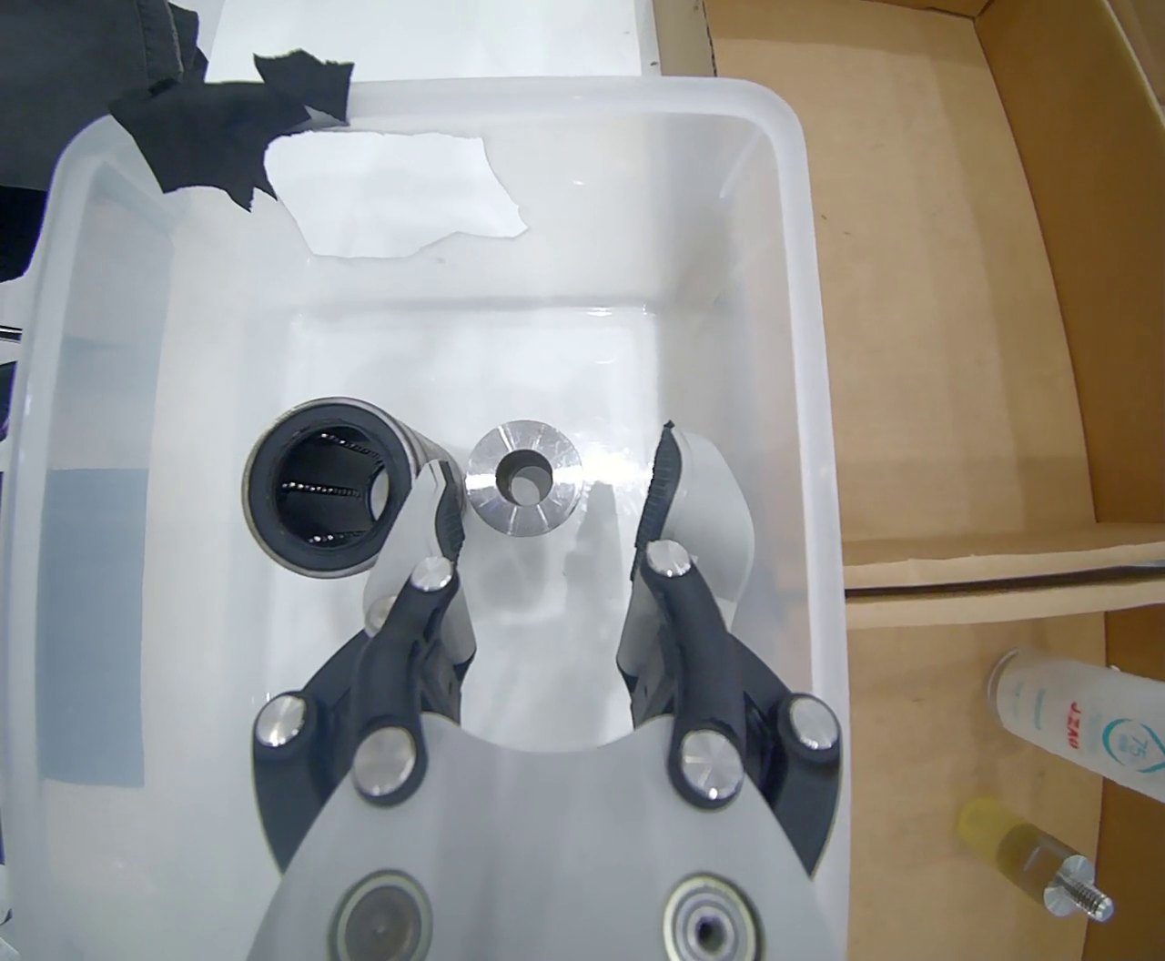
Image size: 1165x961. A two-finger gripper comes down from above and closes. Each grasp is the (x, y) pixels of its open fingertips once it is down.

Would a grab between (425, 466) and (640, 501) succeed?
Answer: No

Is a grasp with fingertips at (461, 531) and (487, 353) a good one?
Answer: No

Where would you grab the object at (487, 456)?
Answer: [[522, 382], [533, 590]]

